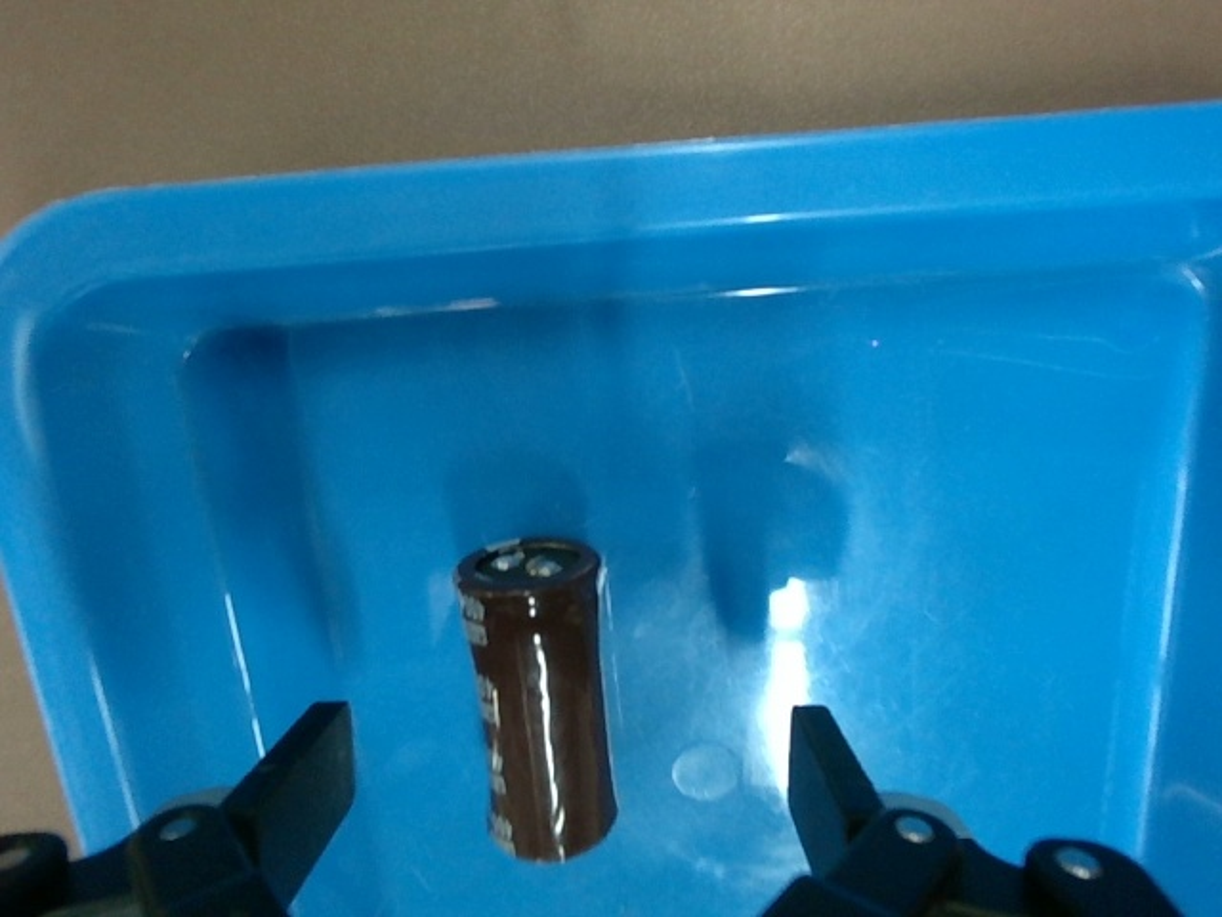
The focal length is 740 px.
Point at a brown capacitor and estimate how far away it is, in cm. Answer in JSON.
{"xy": [539, 698], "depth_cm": 14.3}
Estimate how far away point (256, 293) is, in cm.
13.5
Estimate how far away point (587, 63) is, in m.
0.144
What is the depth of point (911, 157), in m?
0.118
